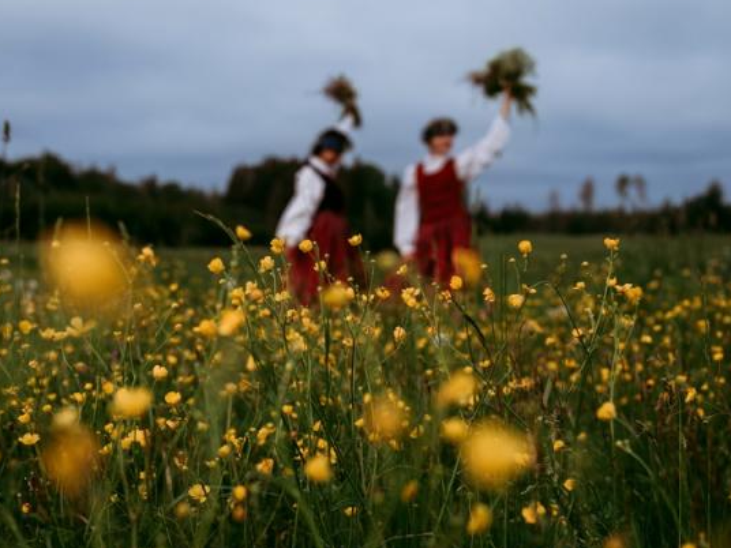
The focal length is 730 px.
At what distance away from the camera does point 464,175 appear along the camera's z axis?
7450 mm

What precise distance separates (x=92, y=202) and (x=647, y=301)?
10.9m

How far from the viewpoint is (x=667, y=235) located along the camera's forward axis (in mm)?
8775

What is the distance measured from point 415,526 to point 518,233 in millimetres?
19670

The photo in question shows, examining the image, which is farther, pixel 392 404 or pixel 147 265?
pixel 147 265

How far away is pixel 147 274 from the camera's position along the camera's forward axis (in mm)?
2606

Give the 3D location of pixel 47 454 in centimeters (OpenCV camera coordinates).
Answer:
(-78, 44, 176)

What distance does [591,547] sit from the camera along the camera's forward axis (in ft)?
4.40

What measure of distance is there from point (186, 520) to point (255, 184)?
17.0m

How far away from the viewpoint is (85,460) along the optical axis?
1.51 meters

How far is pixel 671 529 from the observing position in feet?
5.89

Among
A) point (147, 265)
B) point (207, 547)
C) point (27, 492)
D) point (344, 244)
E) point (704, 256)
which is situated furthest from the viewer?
point (704, 256)

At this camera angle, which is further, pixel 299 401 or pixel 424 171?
pixel 424 171

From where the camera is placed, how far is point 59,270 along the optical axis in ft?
9.09

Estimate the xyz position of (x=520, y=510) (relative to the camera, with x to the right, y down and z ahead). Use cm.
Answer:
(38, 58, 180)

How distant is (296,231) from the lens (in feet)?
23.6

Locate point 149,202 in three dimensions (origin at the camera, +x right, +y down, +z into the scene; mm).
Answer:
(-4545, -1505, 15273)

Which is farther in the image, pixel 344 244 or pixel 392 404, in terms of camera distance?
pixel 344 244

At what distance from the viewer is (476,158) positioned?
7319 mm

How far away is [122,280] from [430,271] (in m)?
4.92

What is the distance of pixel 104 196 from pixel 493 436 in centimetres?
1503

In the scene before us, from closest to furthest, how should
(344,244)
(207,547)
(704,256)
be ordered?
(207,547) → (344,244) → (704,256)

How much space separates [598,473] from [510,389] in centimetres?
68
